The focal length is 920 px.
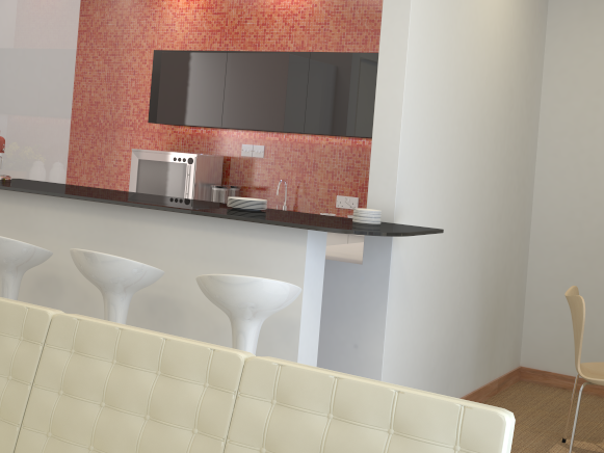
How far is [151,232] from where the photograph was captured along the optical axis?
185 inches

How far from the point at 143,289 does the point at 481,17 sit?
2.61 meters

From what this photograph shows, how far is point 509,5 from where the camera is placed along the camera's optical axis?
5.99m

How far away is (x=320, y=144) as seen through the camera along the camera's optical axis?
7.72 meters

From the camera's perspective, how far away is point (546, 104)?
22.3 ft

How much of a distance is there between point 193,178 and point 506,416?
5.68 m

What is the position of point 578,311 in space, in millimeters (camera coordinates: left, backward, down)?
(-1457, -5000, 441)

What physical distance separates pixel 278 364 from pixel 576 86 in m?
4.70

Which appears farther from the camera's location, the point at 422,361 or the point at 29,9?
the point at 29,9

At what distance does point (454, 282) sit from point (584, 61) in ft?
7.10

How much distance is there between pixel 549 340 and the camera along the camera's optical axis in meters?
6.85

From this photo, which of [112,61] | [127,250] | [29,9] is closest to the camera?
[127,250]

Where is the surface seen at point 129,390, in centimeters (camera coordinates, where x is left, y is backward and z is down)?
(54, -290, 51)

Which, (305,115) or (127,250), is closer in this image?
(127,250)

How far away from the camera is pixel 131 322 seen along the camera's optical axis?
477cm

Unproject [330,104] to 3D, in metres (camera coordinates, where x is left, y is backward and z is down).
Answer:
(-0.22, -7.27, -0.97)

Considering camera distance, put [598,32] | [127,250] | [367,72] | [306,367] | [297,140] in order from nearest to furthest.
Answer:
1. [306,367]
2. [127,250]
3. [598,32]
4. [367,72]
5. [297,140]

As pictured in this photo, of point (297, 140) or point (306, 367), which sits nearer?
point (306, 367)

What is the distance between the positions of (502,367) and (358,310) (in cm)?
214

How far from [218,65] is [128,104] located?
137 cm

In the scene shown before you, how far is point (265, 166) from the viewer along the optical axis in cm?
799

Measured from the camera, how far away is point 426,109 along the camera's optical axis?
4.94 meters

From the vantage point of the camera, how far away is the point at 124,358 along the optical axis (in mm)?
2944
